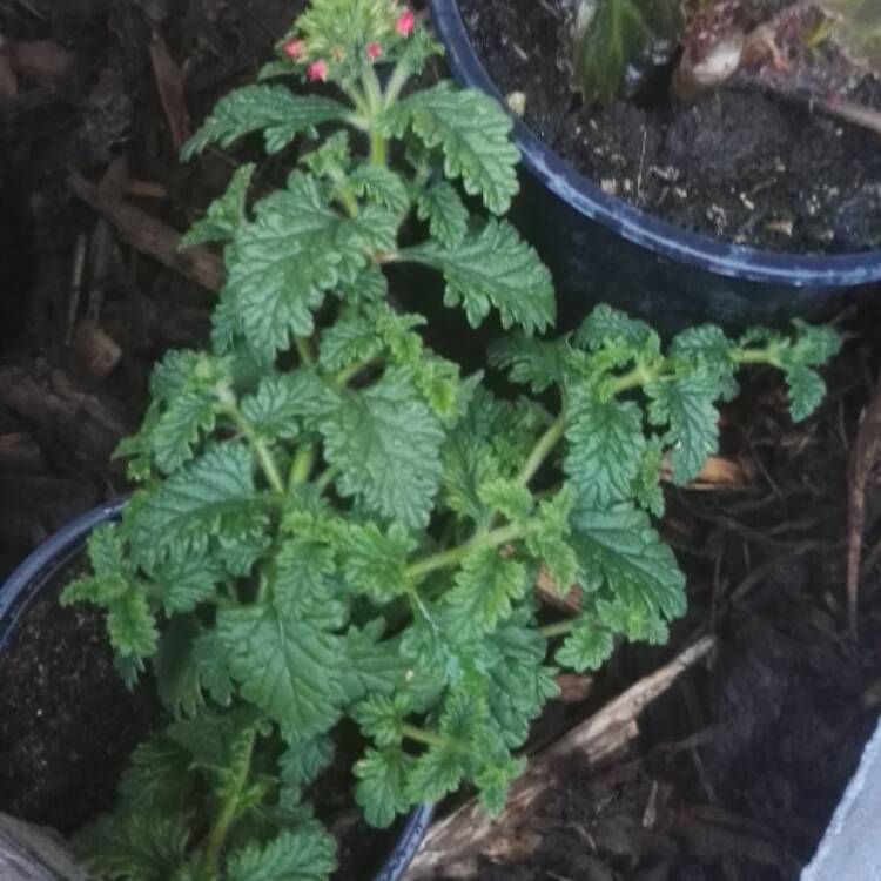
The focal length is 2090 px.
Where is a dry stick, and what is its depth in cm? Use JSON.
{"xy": [152, 236], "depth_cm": 76.8}
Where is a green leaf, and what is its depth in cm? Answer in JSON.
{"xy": [294, 261], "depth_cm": 54.3}
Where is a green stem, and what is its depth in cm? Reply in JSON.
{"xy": [464, 550], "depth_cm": 56.0}
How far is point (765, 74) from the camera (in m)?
0.683
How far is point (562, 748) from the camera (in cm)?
72.5
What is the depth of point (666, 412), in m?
0.590
